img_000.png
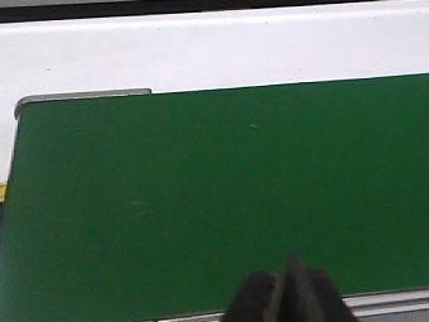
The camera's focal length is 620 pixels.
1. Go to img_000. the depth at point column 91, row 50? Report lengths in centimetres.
Maybe 51.5 centimeters.
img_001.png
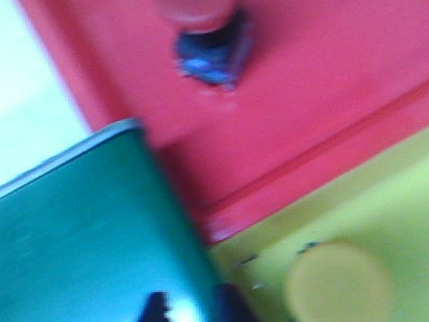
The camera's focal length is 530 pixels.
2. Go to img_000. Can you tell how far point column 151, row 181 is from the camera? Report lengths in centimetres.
34.4 centimeters.
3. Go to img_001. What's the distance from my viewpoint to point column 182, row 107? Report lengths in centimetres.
It's about 29.9 centimeters away.
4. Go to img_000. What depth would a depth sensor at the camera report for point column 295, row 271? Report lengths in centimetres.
It's roughly 11.7 centimeters from the lens.
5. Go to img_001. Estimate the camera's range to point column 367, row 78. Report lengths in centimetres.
Somewhere near 29.1 centimeters.
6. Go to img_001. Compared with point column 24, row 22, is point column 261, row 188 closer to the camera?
Yes
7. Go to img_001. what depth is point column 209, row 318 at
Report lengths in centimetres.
Around 20.7 centimeters.
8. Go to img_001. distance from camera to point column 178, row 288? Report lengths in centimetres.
Around 21.0 centimeters.
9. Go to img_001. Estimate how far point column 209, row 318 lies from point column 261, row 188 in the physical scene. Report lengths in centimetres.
Straight line: 7.4 centimeters.
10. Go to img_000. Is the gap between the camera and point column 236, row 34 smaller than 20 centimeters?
No
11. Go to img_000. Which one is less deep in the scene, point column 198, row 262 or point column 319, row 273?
That's point column 319, row 273.
